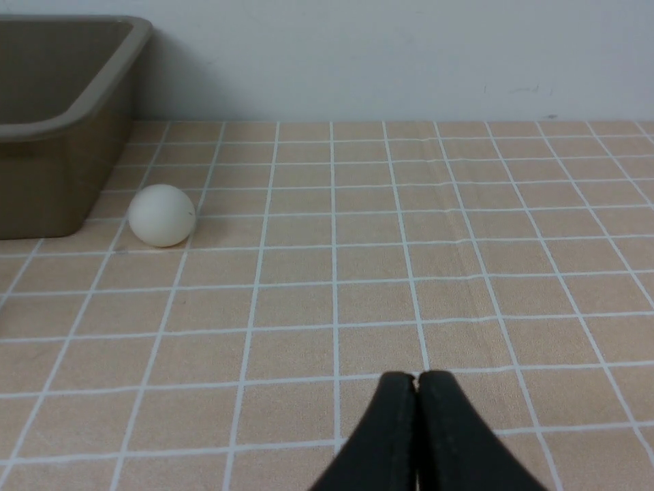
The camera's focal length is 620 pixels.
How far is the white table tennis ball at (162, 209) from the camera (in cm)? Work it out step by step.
Real size ≈ 4.0 cm
Opposite edges: (162, 184), (162, 246)
Size in pixels = 246 - 184 = 62 px
Distance from the camera = focal length * real size / size in pixels = 620 * 4.0 / 62 = 40.0 cm
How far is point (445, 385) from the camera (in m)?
0.11
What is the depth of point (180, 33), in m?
0.52
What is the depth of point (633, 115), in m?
0.57
